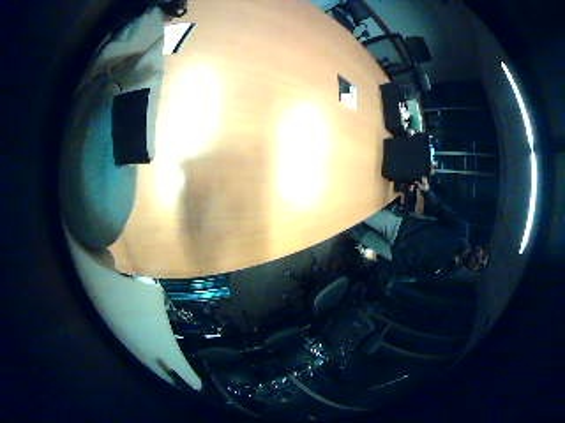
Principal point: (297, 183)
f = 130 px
Depth reading at the point at (341, 194)? (Unit: meters) Roughly is fine.
Approximately 0.57 m
Based on this photo, what's the distance between the point at (267, 200) and the point at (385, 111)? (Unit: meters) Roughly is fine.
Approximately 1.04 m
What's the range from the camera to the point at (385, 111)? (Unit: meters) Roughly is fine.
Approximately 0.81 m
I'd like the distance from the camera to the point at (302, 270). (Unit: meters) Roughly is fine.
Approximately 1.51 m
Which is at a greater distance from the camera, the point at (385, 133) or the point at (267, 200)?
The point at (385, 133)
What's the as-the-crow-flies distance from the point at (385, 133) to the point at (341, 194)? (Unit: meters) Roughly is fine.
Approximately 0.71 m
What depth would a depth sensor at the camera report for the point at (278, 219)? (Unit: meters) Roughly is fine.
Approximately 0.40 m
From the camera's point of view, is the point at (285, 99) more than 0.2 m away?
Yes
